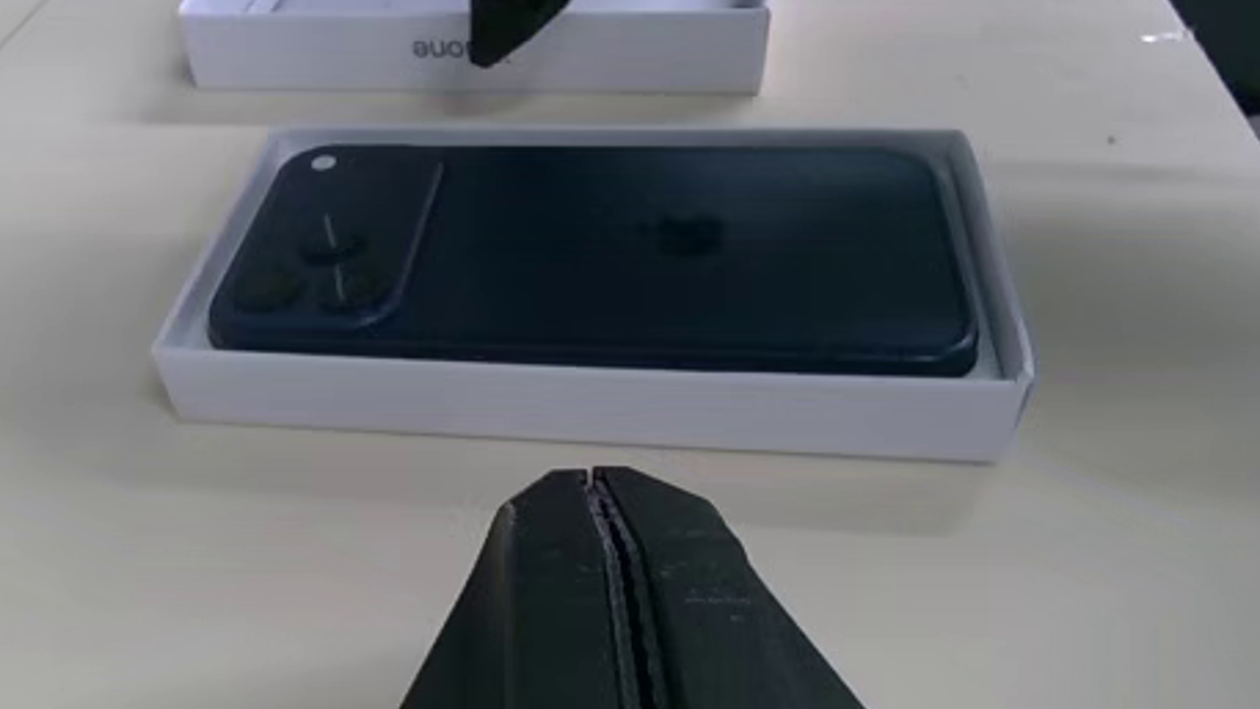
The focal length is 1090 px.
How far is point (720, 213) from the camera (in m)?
0.238
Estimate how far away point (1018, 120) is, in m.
0.292
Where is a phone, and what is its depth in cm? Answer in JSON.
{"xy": [737, 260], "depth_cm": 22.6}
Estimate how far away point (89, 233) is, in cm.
28.4
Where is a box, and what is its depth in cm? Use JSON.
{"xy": [643, 406], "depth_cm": 21.1}
